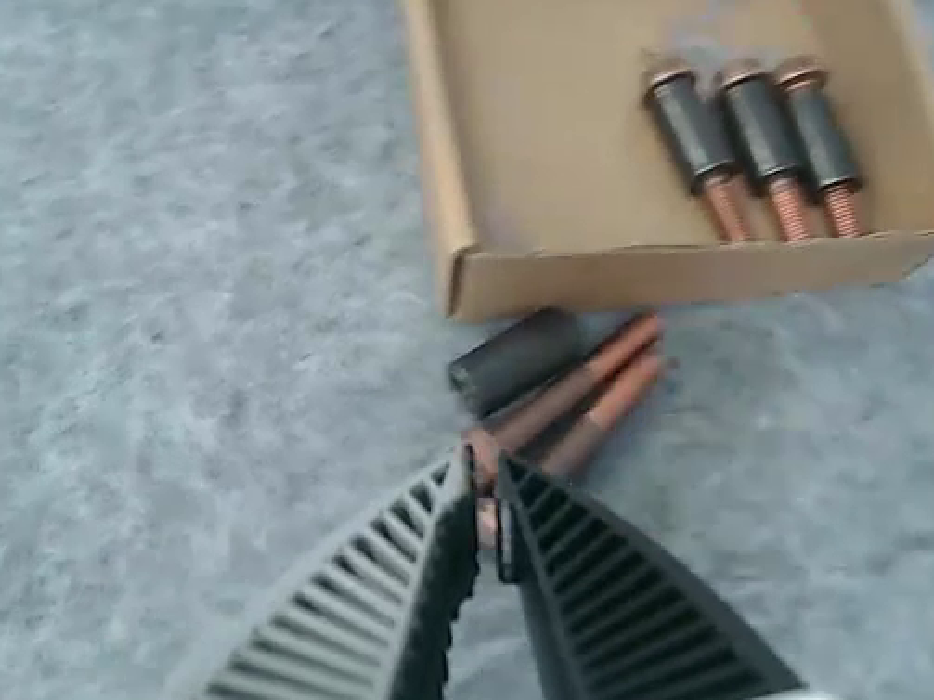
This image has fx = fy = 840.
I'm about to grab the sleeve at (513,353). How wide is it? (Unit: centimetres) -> Around 1.8 cm.
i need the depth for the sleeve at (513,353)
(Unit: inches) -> Around 8.9 in.
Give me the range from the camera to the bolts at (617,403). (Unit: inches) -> Around 9.0 in.
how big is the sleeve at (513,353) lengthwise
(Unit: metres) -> Around 0.040 m.
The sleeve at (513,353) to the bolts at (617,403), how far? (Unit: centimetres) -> Around 3.1 cm.
